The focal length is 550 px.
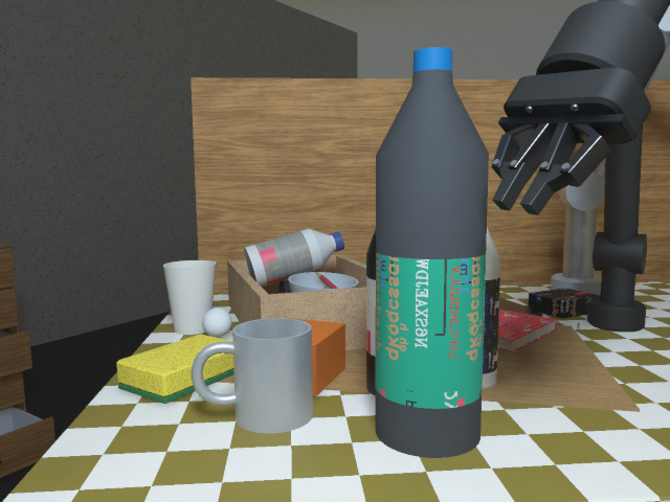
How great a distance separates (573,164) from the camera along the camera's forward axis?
0.33m

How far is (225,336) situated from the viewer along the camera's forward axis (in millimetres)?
751

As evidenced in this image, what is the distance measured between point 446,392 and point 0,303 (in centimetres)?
199.5

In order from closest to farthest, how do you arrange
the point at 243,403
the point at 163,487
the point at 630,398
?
the point at 163,487
the point at 243,403
the point at 630,398

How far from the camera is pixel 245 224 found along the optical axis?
1240 mm

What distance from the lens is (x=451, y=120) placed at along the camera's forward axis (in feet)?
1.31

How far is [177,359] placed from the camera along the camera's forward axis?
1.831 ft

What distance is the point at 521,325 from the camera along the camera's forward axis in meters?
0.72

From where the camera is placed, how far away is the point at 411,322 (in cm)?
41.2

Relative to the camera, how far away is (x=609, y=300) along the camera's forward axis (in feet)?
2.52

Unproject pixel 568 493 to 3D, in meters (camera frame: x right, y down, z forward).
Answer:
(0.160, 0.166, 0.374)

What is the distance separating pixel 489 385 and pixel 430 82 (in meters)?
0.31

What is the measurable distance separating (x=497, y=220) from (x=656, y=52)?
95.6cm

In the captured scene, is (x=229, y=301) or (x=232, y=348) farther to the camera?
(x=229, y=301)

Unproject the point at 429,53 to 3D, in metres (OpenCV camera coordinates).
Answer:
(0.071, -0.148, 0.410)

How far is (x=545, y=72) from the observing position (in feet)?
1.22

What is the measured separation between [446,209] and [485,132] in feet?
3.06

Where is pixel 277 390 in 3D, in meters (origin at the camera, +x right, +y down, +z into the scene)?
(-0.048, 0.118, 0.460)

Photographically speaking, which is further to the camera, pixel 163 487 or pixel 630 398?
pixel 630 398

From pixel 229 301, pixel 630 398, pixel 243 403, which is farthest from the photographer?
pixel 229 301

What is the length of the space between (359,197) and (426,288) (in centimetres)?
86.1

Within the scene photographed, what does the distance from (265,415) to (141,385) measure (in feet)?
0.49
